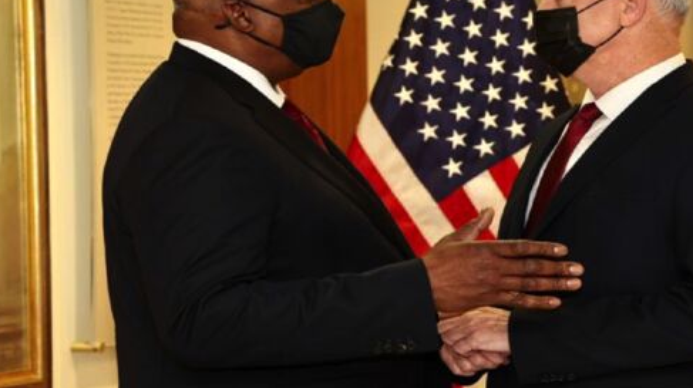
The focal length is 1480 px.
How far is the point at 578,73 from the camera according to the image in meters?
2.40

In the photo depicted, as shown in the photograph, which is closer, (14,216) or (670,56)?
(670,56)

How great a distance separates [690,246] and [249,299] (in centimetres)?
63

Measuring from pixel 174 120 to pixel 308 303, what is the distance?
0.33m

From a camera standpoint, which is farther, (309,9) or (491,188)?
(491,188)

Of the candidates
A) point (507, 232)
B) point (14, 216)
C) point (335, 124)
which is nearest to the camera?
point (507, 232)

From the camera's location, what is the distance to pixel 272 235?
210cm

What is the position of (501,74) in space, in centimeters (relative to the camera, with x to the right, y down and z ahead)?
(41, -32, 393)

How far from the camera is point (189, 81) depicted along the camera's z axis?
2194 millimetres

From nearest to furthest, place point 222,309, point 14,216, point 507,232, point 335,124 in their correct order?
1. point 222,309
2. point 507,232
3. point 14,216
4. point 335,124

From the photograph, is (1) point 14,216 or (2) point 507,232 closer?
(2) point 507,232

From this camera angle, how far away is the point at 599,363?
7.02ft

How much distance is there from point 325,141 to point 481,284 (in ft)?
1.36

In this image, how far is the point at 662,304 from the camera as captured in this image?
2097mm

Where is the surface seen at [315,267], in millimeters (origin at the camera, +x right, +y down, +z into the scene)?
(-45, 107, 2151)

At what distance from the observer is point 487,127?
3.93m

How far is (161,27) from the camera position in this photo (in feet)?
12.3

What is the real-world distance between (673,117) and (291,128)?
1.87 ft

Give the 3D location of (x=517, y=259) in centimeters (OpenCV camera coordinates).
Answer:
(24, 9, 209)

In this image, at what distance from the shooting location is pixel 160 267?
80.9 inches

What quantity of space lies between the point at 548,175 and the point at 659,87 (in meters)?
0.23

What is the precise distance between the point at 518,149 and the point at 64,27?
1.21 m

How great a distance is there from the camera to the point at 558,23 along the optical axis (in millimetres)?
2368
